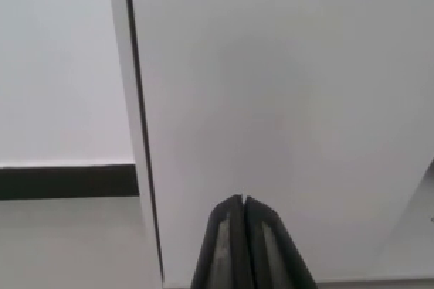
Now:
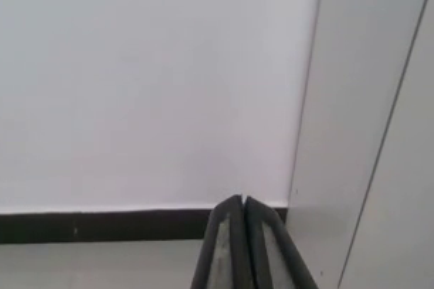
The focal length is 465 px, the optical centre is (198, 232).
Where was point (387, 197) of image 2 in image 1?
[170, 184]
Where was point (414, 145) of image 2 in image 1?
[178, 123]
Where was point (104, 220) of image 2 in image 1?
out of view
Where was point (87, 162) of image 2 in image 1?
out of view
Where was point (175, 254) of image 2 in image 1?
[30, 217]
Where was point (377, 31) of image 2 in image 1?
out of view
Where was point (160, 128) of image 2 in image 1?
out of view
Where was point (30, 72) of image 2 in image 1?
out of view
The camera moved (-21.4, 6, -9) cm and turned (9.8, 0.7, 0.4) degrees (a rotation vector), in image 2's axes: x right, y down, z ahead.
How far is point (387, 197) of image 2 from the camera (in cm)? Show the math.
Match in image 1: (170, 184)
Lens distortion: small
Corrected for the turn = (170, 184) rotated by (-9.8, -0.7, -0.4) degrees = (164, 264)
Disparity in x = 164 - 387 = -223 px
Pixels from centre = 164 - 198 = -34 px
Depth = (focal length × move right - pixels from centre × move ahead) / disparity = (465 × (-21.4) - (-34) × (-9)) / (-223) = (-9951 - 306) / (-223) = -10257 / (-223) = 46.0 cm
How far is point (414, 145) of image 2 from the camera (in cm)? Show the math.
Match in image 1: (178, 123)
Lens distortion: small
Corrected for the turn = (178, 123) rotated by (-9.8, -0.7, -0.4) degrees = (172, 205)
Disparity in x = 172 - 414 = -242 px
Pixels from centre = 172 - 198 = -26 px
Depth = (focal length × move right - pixels from centre × move ahead) / disparity = (465 × (-21.4) - (-26) × (-9)) / (-242) = (-9951 - 234) / (-242) = -10185 / (-242) = 42.1 cm
